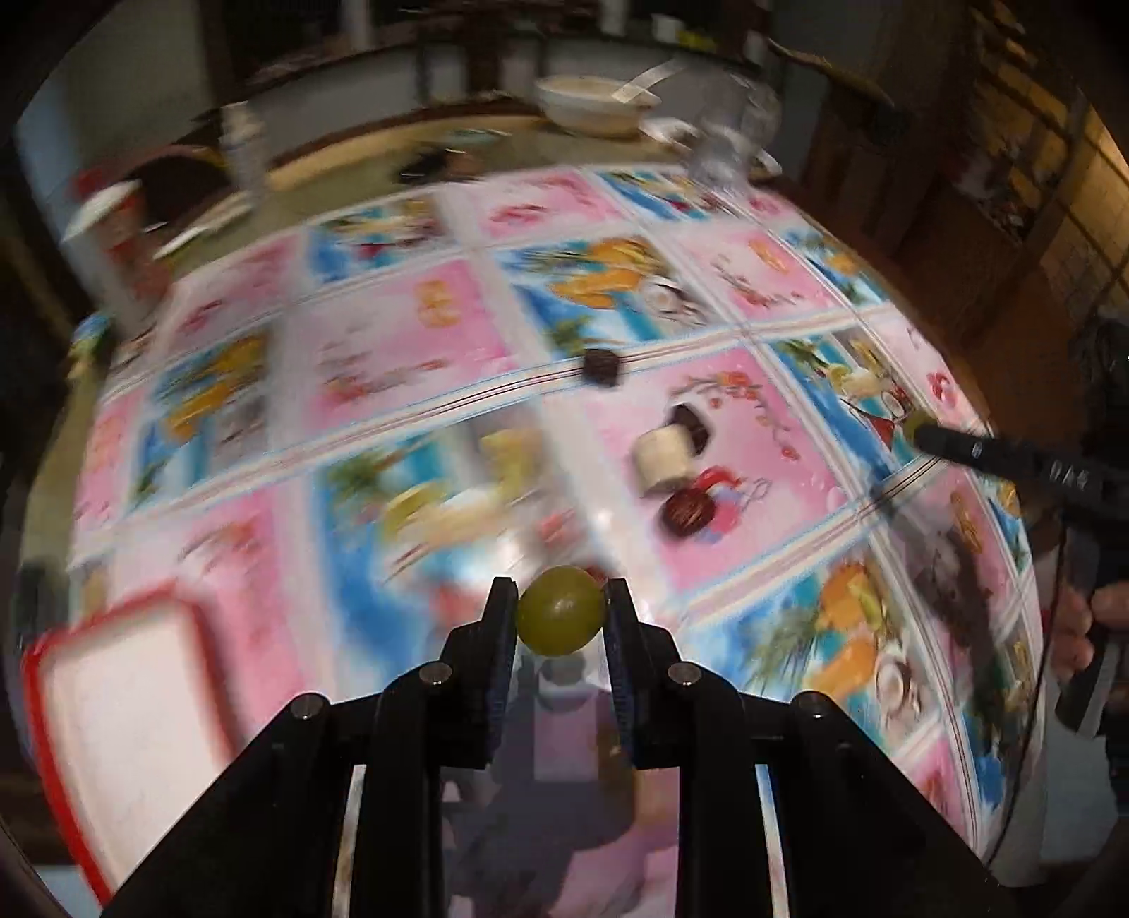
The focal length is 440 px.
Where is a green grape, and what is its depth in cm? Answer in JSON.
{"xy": [562, 604], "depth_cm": 10.9}
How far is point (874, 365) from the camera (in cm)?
27.7
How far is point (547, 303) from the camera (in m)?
0.270
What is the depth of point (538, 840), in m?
0.132
